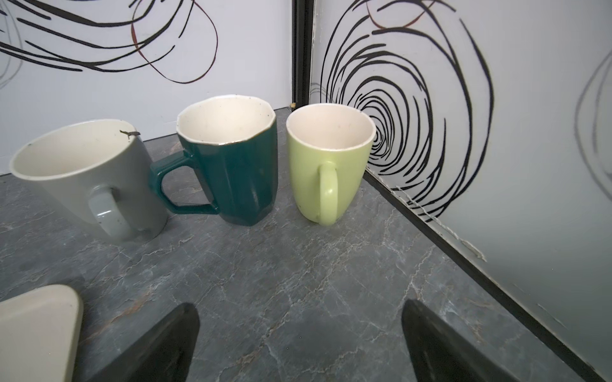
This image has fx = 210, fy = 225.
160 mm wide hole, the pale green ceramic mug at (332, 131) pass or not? Yes.
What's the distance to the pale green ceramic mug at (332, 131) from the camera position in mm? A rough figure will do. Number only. 236
